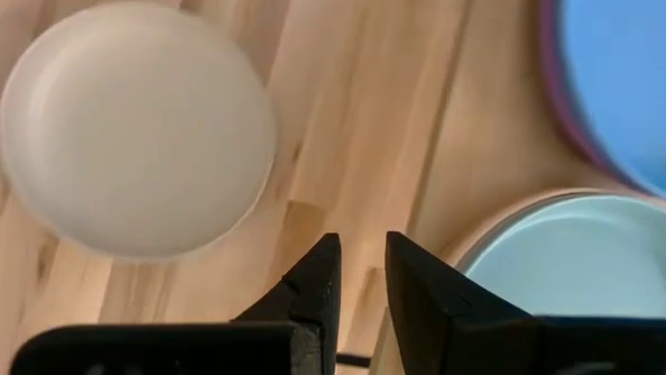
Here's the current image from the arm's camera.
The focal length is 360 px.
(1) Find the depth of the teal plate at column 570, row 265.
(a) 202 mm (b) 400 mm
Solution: a
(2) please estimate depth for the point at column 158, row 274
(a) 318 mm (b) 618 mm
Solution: a
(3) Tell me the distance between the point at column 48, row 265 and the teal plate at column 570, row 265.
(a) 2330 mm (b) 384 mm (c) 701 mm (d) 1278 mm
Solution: b
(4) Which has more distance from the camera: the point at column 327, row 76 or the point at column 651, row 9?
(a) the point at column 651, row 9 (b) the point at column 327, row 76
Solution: b
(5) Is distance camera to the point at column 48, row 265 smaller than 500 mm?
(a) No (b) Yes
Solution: b
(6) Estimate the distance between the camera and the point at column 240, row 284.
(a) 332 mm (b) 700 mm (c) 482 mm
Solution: a
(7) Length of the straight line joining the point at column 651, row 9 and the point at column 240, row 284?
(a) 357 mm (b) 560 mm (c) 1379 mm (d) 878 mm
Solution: a
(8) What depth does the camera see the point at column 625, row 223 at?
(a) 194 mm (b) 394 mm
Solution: a
